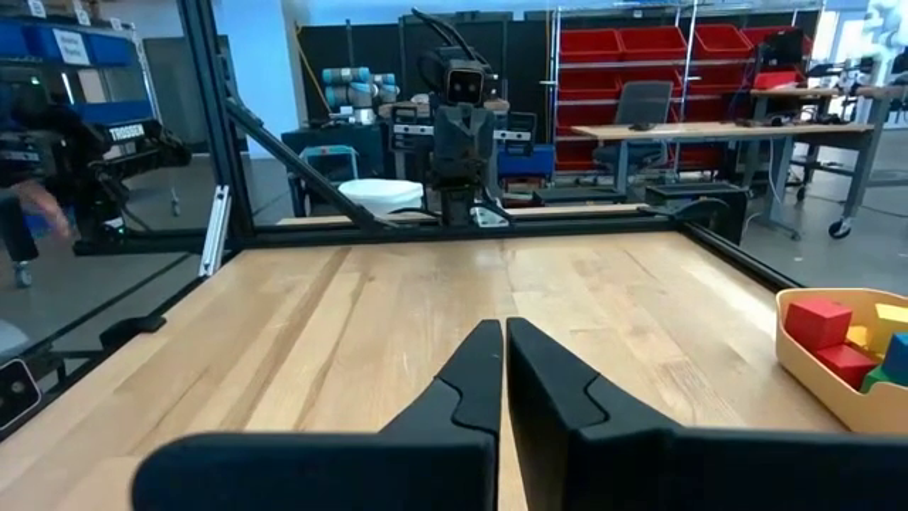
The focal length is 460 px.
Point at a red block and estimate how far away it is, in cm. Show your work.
Position in the image: (817, 318)
Opposite edges: (809, 349), (823, 300)
Size in pixels = √((823 - 809)² + (349 - 300)²) = 51 px
Actual size ≈ 4.2 cm
Distance = focal length × actual size / size in pixels = 460 × 4.2 / 51 = 37.9 cm
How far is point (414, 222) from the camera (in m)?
0.806
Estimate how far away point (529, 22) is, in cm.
403.5
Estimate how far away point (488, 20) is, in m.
4.073
